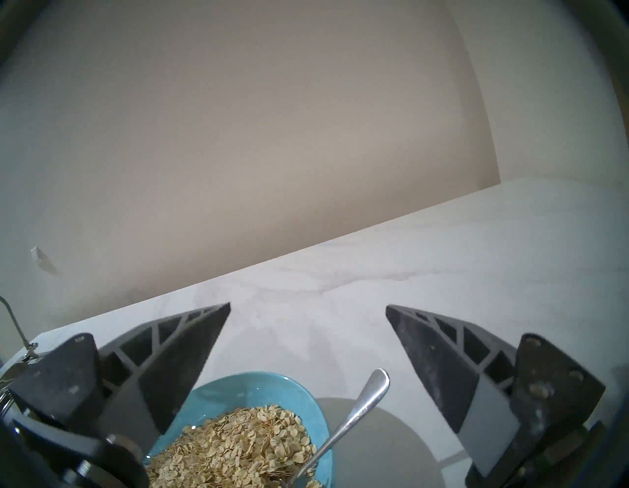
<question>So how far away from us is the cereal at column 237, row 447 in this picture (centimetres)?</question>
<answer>Roughly 18.2 cm.</answer>
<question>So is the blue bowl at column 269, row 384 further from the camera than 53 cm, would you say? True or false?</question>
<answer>False.</answer>
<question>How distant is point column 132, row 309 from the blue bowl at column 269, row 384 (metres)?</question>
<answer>Roughly 0.837 m.</answer>
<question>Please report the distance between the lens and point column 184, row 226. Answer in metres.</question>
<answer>Roughly 0.905 m.</answer>
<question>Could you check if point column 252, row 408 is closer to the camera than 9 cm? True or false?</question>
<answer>False.</answer>
